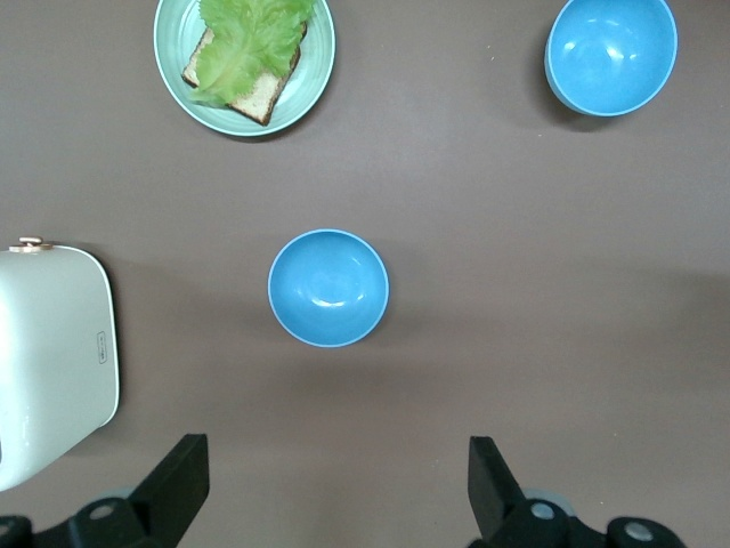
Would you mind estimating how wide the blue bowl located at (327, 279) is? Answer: 14 cm.
